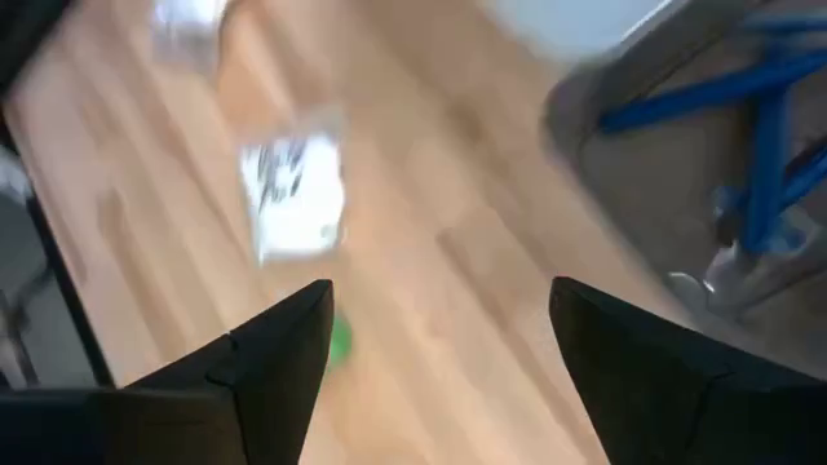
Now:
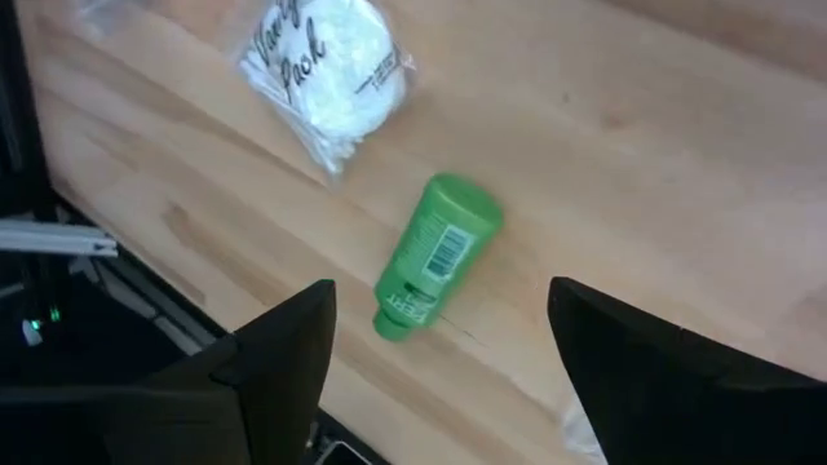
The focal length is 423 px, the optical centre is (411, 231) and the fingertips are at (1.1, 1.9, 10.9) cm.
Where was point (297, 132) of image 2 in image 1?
[251, 215]
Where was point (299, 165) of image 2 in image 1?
[237, 234]
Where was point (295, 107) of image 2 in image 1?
[261, 210]
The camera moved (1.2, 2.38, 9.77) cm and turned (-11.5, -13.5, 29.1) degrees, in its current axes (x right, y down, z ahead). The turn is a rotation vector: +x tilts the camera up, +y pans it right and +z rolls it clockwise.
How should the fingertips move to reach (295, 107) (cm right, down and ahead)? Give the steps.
Same point in image 1: (261, 210)
Lens distortion: small
Without the rotation = (261, 210) rotated by (11.5, 13.5, -29.1) degrees = (349, 179)
Parallax in y = 179 - 107 = 72 px
Pixels from centre = 179 - 231 = -52 px
Depth = (focal length * move down - pixels from centre * move ahead) / parallax = (423 * 2.38 - (-52) * 9.77) / 72 = (1006.74 - (-508.04)) / 72 = 1514.78 / 72 = 21.0 cm
Right of the camera = (x - centre x) * depth / focal length = (295 - 411) * 21.0 / 423 = -5.8 cm
Down from the camera = (y - centre y) * depth / focal length = (107 - 231) * 21.0 / 423 = -6.2 cm
Offset = (right, down, depth) - fingertips = (-5.8, -6.2, 21.0) - (1.1, 1.9, 10.9) = (-6.9, -8.1, 10.1) cm
Is that point where the fingertips would close? no
